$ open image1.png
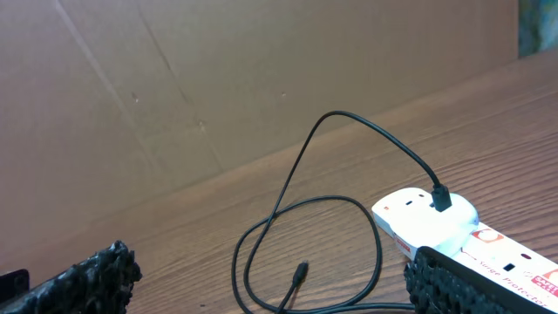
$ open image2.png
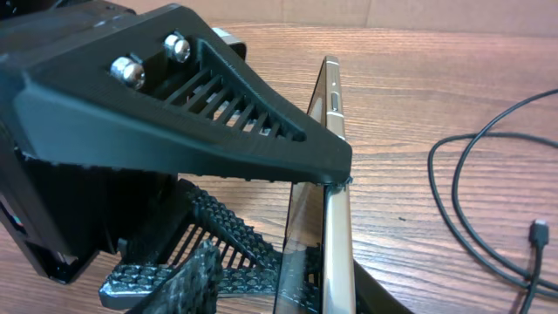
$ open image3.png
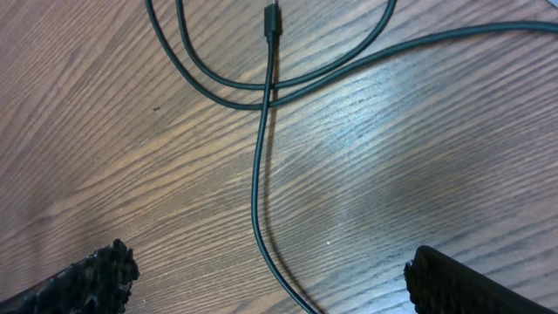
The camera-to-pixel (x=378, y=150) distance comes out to 19 cm.
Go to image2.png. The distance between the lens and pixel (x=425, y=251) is 27 cm.
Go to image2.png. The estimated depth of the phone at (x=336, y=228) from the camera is 7 cm.
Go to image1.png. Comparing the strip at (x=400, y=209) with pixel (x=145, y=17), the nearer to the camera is the strip at (x=400, y=209).
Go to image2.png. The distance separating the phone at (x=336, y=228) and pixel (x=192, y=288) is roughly 4 cm.
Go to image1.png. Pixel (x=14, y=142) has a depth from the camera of 63 cm.
